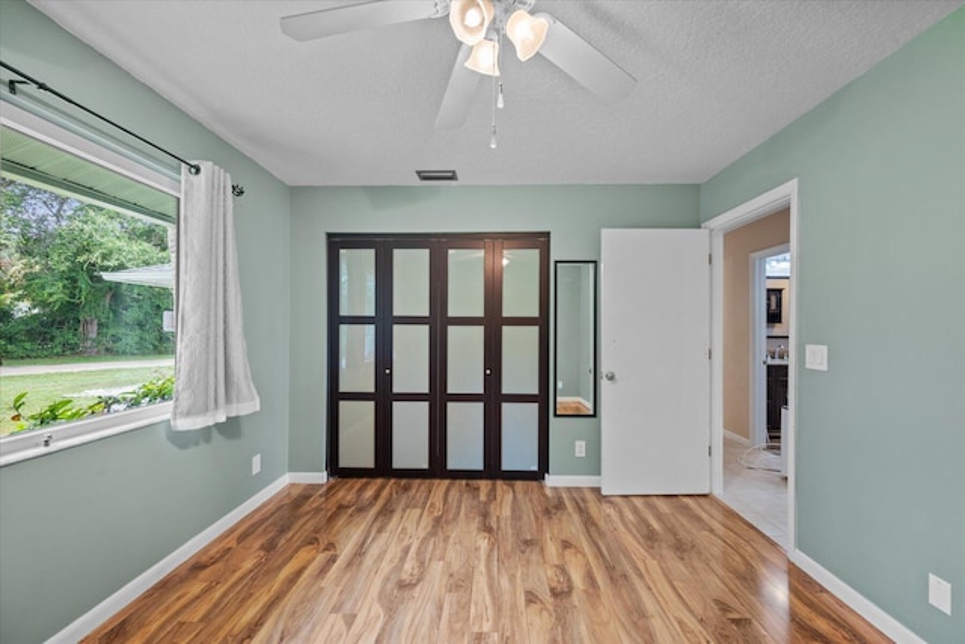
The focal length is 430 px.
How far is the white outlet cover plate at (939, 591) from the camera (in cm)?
163.5
